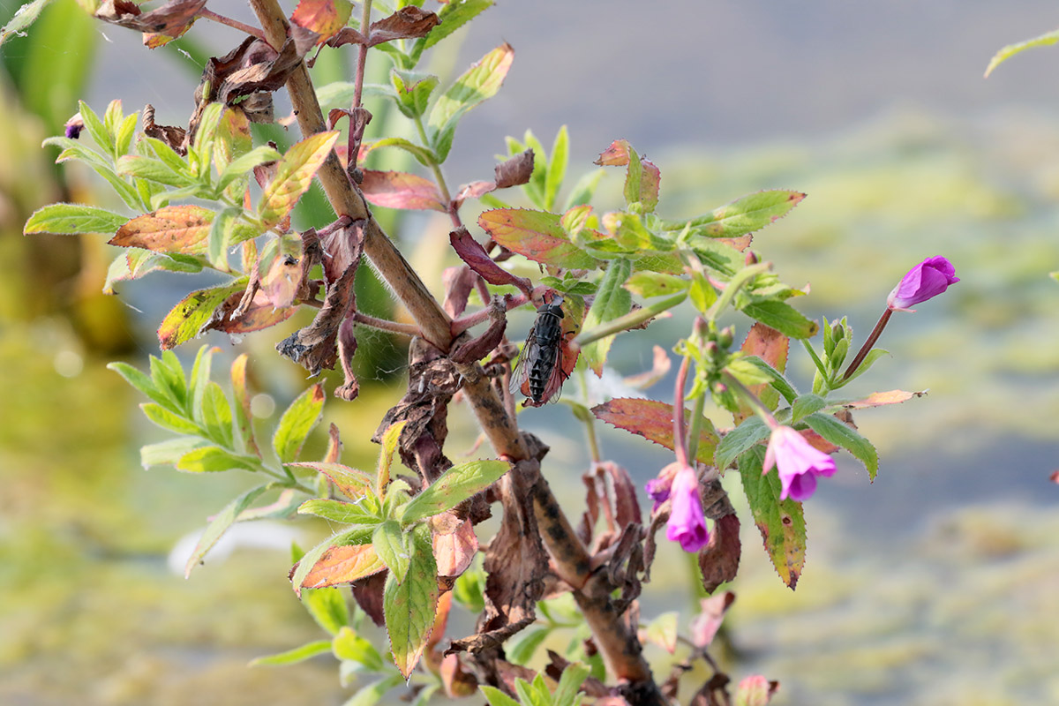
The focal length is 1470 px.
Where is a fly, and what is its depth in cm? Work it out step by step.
Position in the image: (542, 356)
Opposite edges: (533, 405), (554, 297)
Size in the image = sqrt((554 - 533)**2 + (405 - 297)**2) = 110 px
True size ~ 2.1 cm
Depth = focal length * true size / size in the image = 1470 * 2.1 / 110 = 28.1 cm
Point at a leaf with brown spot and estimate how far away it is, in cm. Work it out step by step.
Position in the image: (774, 516)
Opposite edges: (748, 450), (796, 584)
Size in the image = sqrt((796 - 748)**2 + (584 - 450)**2) = 142 px
True size ~ 2.8 cm
Depth = focal length * true size / size in the image = 1470 * 2.8 / 142 = 29.0 cm
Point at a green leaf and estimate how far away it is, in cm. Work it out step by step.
Position in the image: (412, 604)
Opposite edges: (401, 673), (424, 527)
Size in the image = sqrt((424 - 401)**2 + (673 - 527)**2) = 148 px
True size ~ 2.9 cm
Depth = focal length * true size / size in the image = 1470 * 2.9 / 148 = 28.8 cm
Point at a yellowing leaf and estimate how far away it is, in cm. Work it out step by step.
Position in the image: (168, 231)
Opposite edges: (110, 239), (212, 222)
Size in the image = sqrt((212 - 110)**2 + (239 - 222)**2) = 103 px
True size ~ 1.9 cm
Depth = focal length * true size / size in the image = 1470 * 1.9 / 103 = 27.1 cm
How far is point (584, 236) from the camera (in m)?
0.265
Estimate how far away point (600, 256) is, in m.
0.267
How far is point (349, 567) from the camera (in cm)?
28.9
